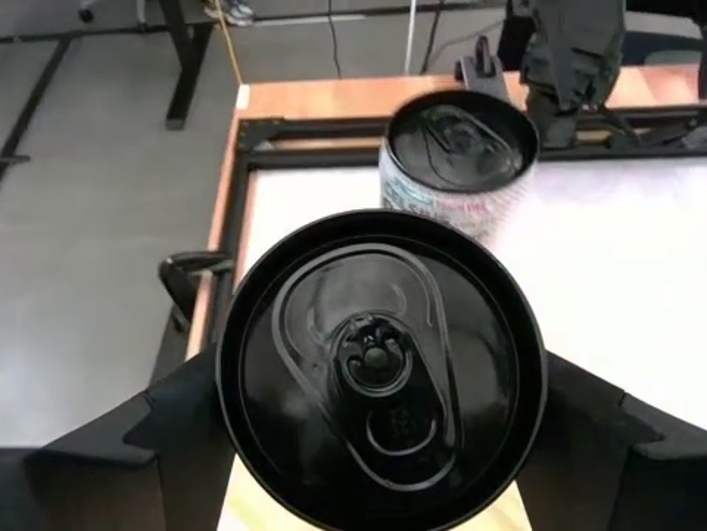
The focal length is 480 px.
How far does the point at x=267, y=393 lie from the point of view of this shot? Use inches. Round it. Approximately 3 inches
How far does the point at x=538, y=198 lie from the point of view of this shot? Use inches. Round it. Approximately 22 inches
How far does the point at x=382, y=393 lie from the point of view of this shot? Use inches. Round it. Approximately 3 inches
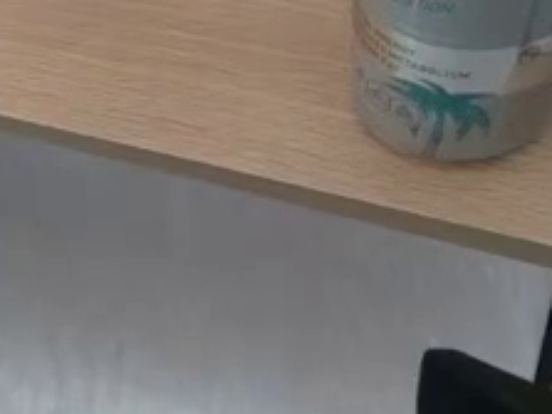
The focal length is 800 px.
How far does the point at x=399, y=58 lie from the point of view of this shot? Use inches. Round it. Approximately 8 inches
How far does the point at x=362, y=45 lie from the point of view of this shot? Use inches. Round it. Approximately 9 inches
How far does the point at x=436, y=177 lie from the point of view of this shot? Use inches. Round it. Approximately 9 inches
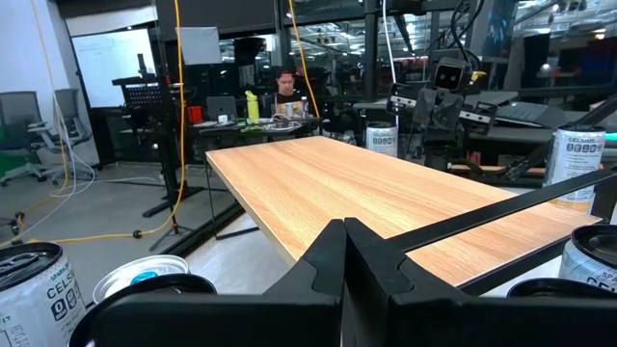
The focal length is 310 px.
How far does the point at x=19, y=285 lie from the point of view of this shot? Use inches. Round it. Approximately 6 inches
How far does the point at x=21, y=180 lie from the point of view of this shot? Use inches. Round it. Approximately 158 inches
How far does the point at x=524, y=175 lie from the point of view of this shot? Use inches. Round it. Approximately 27 inches
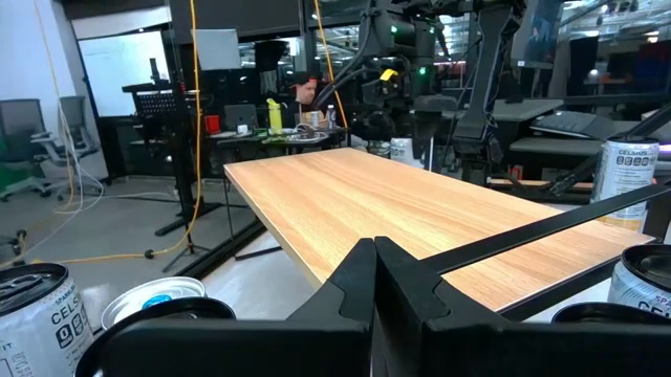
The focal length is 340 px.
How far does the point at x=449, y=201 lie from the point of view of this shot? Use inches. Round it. Approximately 11 inches
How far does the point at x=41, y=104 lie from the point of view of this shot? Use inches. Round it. Approximately 140 inches
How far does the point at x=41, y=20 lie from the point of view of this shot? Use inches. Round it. Approximately 135 inches
